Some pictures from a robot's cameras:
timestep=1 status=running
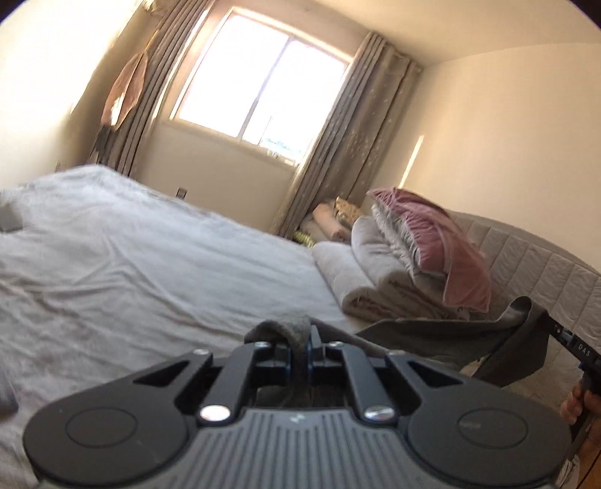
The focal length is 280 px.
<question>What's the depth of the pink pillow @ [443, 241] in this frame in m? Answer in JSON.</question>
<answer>{"value_m": 0.88}</answer>
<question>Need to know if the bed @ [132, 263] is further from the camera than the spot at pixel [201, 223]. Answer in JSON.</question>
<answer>{"value": false}</answer>
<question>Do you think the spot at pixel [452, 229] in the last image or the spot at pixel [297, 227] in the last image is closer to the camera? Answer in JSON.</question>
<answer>{"value": "spot at pixel [452, 229] in the last image"}</answer>
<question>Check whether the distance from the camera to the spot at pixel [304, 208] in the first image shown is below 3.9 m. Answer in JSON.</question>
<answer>{"value": true}</answer>
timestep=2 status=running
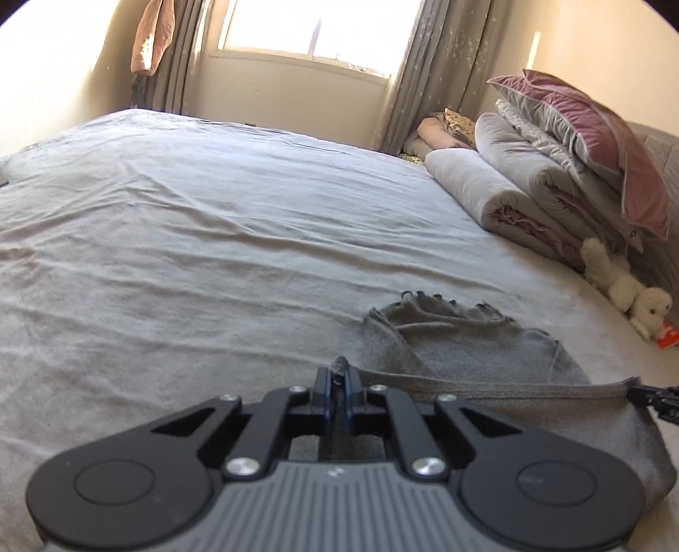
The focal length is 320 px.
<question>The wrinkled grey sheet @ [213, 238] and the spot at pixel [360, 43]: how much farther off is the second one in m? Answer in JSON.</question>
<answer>{"value_m": 1.49}</answer>
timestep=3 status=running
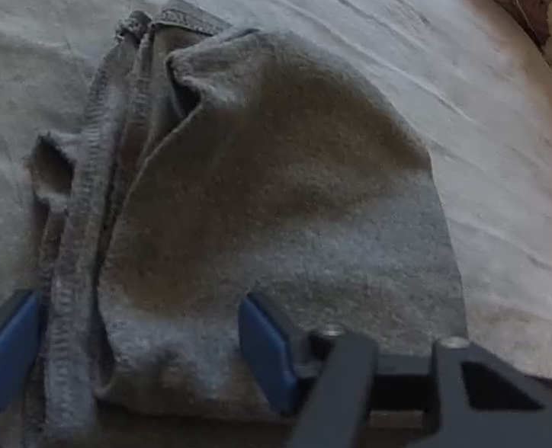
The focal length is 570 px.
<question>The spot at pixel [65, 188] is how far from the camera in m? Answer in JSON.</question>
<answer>{"value_m": 0.17}</answer>
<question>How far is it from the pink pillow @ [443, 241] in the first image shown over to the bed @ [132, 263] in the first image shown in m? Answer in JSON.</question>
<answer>{"value_m": 0.97}</answer>
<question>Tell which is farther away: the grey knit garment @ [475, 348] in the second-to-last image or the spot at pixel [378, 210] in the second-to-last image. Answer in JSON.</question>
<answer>{"value": "spot at pixel [378, 210] in the second-to-last image"}</answer>
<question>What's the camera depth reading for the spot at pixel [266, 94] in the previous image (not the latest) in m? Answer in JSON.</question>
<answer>{"value_m": 1.94}</answer>
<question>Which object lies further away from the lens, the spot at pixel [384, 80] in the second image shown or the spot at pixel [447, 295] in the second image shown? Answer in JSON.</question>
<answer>{"value": "spot at pixel [384, 80] in the second image shown"}</answer>
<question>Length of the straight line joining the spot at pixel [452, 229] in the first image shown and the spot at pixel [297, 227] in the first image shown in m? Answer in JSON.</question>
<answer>{"value_m": 1.79}</answer>
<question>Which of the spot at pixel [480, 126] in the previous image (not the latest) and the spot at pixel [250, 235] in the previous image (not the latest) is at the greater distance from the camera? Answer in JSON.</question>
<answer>{"value": "spot at pixel [480, 126] in the previous image (not the latest)"}</answer>
